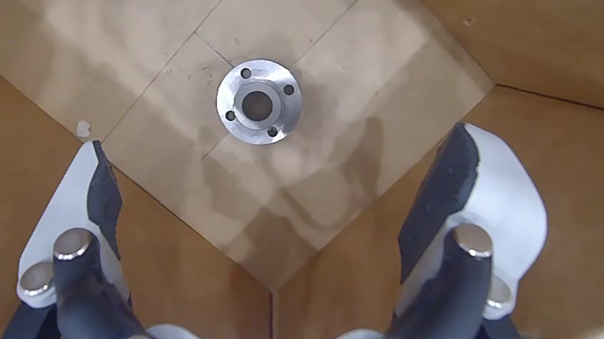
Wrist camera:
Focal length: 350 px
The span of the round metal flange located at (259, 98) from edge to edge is 5.5 centimeters.
